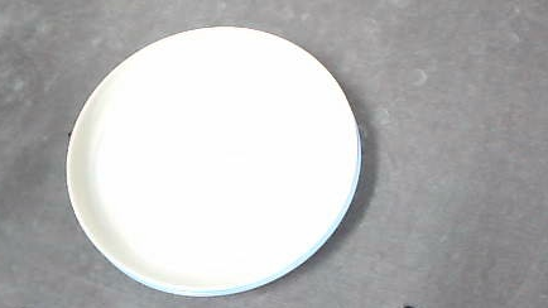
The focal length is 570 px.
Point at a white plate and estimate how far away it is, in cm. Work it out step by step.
Pixel: (215, 159)
Opposite edges: (112, 263), (316, 60)
Span in pixels = √((316 − 112)² + (263 − 60)²) = 288 px
Actual span ≈ 20.3 cm
Distance from the camera = focal length × actual span / span in pixels = 570 × 20.3 / 288 = 40.2 cm
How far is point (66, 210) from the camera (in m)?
0.429
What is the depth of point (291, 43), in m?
0.422
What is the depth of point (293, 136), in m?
0.411
